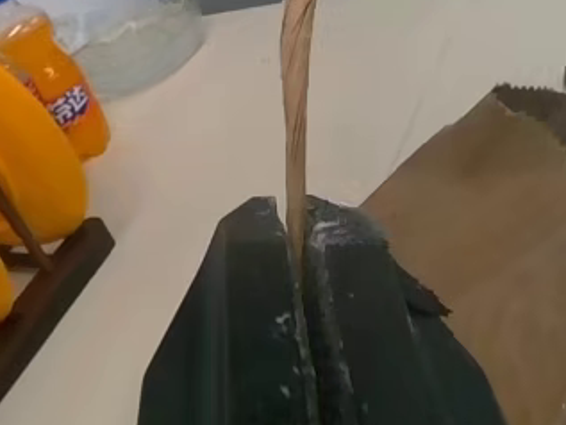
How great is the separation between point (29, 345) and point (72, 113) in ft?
0.645

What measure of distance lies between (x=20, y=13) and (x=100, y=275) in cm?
20.3

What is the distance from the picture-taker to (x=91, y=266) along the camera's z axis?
419mm

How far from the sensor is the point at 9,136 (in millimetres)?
348

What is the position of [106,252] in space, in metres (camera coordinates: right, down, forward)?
(-0.109, 0.025, 0.431)

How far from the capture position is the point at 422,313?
7.1cm

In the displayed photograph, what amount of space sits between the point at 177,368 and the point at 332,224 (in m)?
0.024

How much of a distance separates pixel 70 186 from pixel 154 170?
0.116 meters

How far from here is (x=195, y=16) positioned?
0.650 metres

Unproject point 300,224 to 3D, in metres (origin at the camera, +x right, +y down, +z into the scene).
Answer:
(0.002, 0.001, 0.081)

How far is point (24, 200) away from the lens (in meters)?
0.379

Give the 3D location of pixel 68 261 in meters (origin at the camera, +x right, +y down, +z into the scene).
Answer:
(-0.125, 0.029, 0.408)

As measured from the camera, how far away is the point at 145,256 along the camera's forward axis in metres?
0.421

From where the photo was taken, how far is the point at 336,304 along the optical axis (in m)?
0.069

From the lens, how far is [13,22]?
18.57 inches

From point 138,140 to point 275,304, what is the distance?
48.9cm

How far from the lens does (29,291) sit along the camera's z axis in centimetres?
39.4
